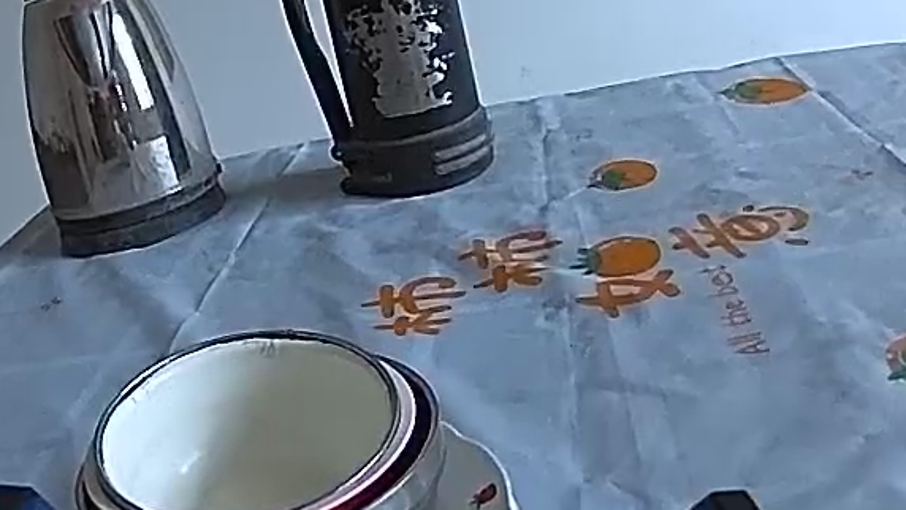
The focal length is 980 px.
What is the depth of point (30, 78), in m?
0.816
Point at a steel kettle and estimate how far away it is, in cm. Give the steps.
Pixel: (130, 168)
Edge pixels: (31, 127), (185, 77)
Size in pixels = sqrt((185 - 31)**2 + (127 - 77)**2) = 162 px
Real size ~ 14.5 cm
Depth = focal length * real size / size in pixels = 980 * 14.5 / 162 = 87.7 cm
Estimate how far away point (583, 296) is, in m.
0.549
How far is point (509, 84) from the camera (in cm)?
206.7
